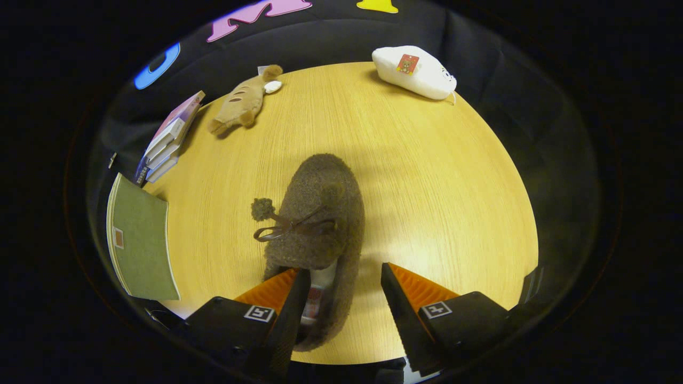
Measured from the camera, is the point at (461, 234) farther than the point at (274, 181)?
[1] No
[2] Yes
[1] No
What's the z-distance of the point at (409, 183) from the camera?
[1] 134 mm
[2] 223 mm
[2] 223 mm
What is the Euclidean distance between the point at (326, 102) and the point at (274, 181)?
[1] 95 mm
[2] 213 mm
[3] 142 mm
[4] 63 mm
[2] 213 mm
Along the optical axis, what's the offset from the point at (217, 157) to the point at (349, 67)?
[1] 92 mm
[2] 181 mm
[1] 92 mm
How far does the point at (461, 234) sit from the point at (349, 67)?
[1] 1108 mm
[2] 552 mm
[2] 552 mm
